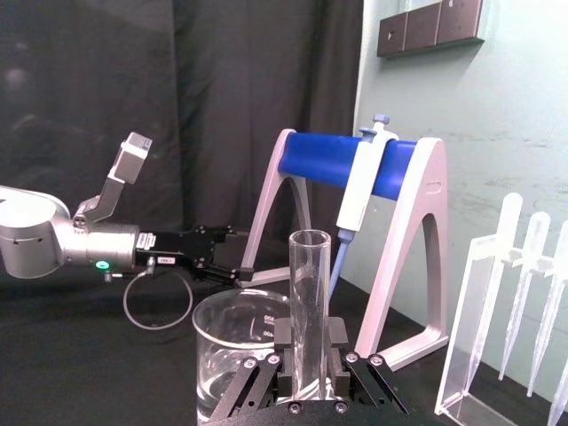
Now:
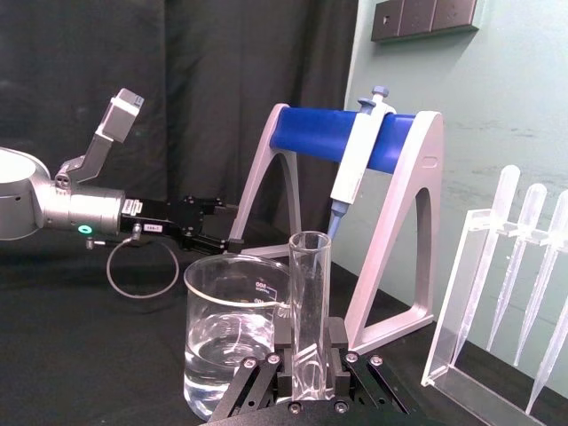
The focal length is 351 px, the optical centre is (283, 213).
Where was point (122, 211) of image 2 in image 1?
[136, 246]
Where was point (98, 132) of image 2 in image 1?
[110, 175]
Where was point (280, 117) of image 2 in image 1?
[287, 143]
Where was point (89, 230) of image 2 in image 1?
[106, 265]
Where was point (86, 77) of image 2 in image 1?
[102, 111]
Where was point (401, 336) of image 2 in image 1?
[415, 360]
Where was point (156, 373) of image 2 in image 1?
[172, 405]
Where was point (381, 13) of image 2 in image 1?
[385, 29]
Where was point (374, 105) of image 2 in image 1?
[375, 133]
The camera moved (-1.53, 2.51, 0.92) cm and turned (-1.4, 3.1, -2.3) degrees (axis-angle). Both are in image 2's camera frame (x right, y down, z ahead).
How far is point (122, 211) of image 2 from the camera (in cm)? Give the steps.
In image 1: (136, 246)
Lens distortion: small
Corrected for the turn = (136, 246) rotated by (1.4, -3.1, 2.3) degrees = (112, 232)
Disparity in y = 232 - 211 = 21 px
Pixels from centre = 232 - 213 = 19 px
Depth = (focal length × move down - pixels from centre × move ahead) / disparity = (351 × 2.51 - 19 × 0.92) / 21 = (881.01 - 17.48) / 21 = 863.53 / 21 = 41.1 cm
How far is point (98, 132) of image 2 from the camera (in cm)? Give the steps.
In image 1: (110, 175)
Lens distortion: small
Corrected for the turn = (110, 175) rotated by (1.4, -3.1, 2.3) degrees = (87, 158)
Disparity in y = 158 - 132 = 26 px
Pixels from centre = 158 - 213 = -55 px
Depth = (focal length × move down - pixels from centre × move ahead) / disparity = (351 × 2.51 - (-55) × 0.92) / 26 = (881.01 - (-50.6)) / 26 = 931.61 / 26 = 35.8 cm
